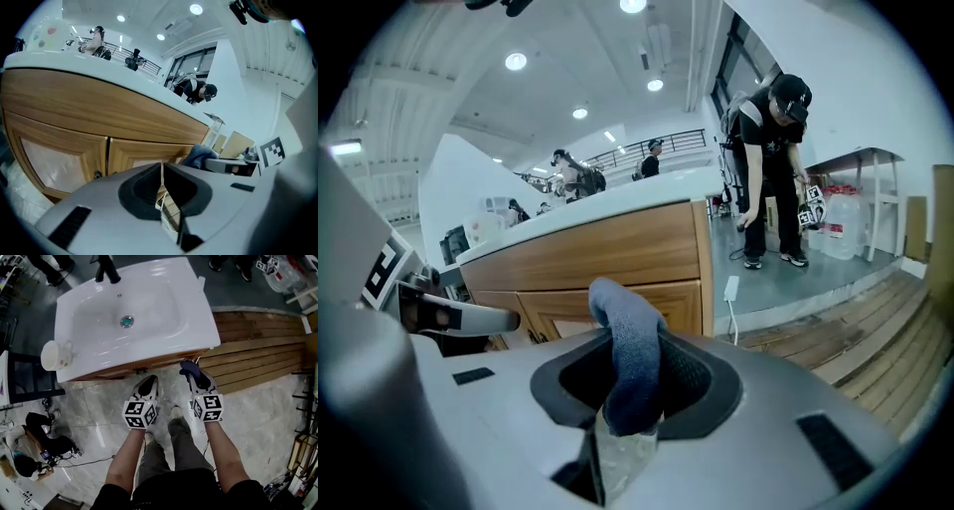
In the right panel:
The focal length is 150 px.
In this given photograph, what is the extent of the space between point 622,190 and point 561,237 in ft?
0.28

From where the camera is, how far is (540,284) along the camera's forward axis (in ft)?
0.62

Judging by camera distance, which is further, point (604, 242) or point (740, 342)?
point (740, 342)

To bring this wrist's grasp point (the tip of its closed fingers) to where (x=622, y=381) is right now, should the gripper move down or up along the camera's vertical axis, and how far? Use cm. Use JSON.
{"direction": "down", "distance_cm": 2.7}

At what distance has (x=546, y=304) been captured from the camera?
0.20 m

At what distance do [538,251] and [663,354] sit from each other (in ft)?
0.60

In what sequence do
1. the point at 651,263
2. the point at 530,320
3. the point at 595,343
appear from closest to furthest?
the point at 595,343 < the point at 651,263 < the point at 530,320

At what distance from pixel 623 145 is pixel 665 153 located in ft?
5.50

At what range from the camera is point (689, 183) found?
0.12 metres

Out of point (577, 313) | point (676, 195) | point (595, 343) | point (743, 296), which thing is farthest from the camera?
point (743, 296)

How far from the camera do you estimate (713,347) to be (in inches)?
2.66

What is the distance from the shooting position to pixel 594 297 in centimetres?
11.6

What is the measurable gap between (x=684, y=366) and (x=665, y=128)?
269.70 inches

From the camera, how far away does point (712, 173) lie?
11.4cm

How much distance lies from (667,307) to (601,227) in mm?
108

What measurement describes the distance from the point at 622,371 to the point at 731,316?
64.6 centimetres

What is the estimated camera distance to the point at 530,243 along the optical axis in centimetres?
17.6

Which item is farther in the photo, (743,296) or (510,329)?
(743,296)

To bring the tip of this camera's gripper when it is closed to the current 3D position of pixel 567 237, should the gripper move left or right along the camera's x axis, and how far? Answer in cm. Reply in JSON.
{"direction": "left", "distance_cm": 7.2}

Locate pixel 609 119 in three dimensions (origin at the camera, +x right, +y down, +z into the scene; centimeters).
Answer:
(-104.2, -518.0, 459.7)

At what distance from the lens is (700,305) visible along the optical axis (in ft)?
0.47

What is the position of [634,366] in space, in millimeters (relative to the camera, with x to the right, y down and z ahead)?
(-1, 69, 81)

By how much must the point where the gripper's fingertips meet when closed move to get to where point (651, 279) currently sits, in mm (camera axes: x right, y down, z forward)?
(22, -28, 43)

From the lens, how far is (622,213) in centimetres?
14.1

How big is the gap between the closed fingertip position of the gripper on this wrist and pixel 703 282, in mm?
82

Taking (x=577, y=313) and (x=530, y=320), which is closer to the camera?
(x=577, y=313)

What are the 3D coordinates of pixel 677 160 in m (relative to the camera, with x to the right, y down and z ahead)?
(1.556, -3.570, 5.006)
